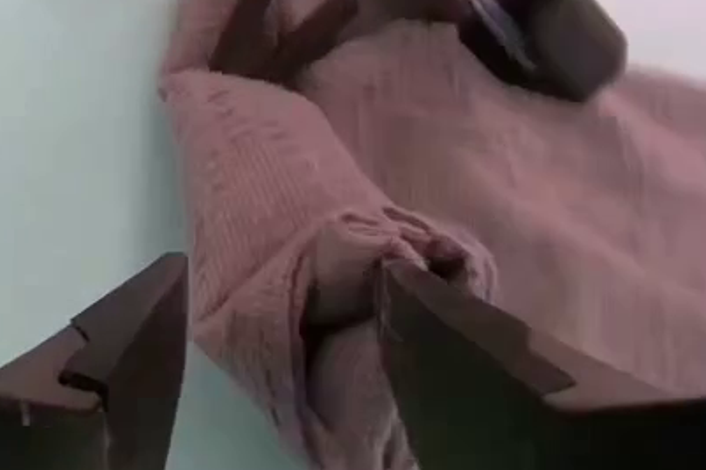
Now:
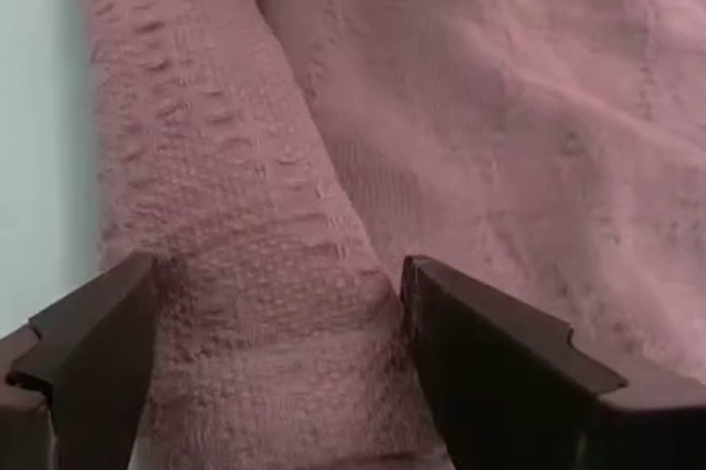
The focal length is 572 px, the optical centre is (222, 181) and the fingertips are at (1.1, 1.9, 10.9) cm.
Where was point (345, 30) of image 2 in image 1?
[366, 151]
